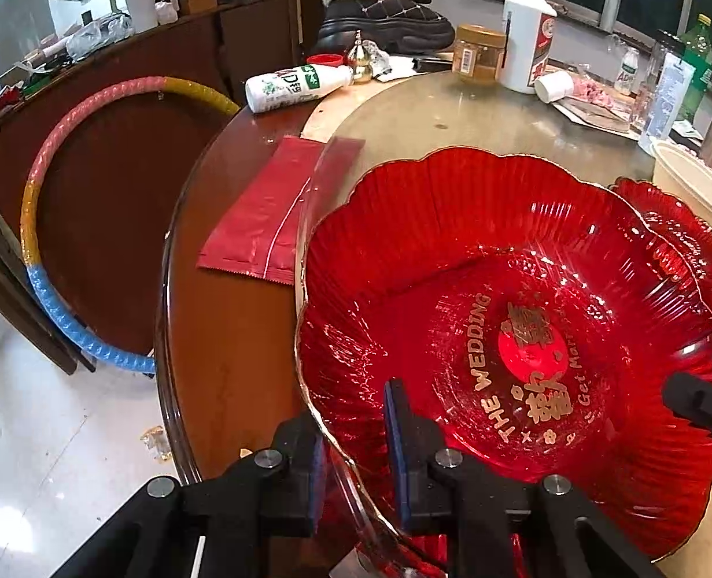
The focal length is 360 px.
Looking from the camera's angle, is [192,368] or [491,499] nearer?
[491,499]

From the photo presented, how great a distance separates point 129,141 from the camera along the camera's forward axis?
2.601 feet

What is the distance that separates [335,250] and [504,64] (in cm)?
46.3

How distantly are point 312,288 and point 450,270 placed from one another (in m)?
0.08

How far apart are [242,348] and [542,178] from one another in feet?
0.65

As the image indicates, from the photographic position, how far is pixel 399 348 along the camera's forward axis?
14.8 centimetres

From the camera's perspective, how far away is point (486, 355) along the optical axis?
149 mm

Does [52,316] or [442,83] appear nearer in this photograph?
[442,83]

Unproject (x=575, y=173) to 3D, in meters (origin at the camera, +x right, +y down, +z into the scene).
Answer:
(0.245, -0.131, 0.330)

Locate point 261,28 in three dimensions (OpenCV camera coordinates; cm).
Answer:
(-36.5, -100.7, 107.3)

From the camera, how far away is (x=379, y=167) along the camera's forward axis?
0.491 feet

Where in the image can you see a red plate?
(681, 241)

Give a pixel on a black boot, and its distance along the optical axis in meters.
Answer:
(386, 11), 0.472 meters

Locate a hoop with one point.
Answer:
[56, 241]

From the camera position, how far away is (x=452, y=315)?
160mm

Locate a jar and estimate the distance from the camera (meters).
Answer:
[478,54], 0.381 meters

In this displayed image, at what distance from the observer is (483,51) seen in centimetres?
37.7

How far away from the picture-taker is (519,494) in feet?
0.21

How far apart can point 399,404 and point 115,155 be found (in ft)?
3.39

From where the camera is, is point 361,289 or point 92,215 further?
point 92,215

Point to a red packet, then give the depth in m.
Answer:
(269, 213), 0.259 m

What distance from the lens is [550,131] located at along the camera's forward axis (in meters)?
0.38
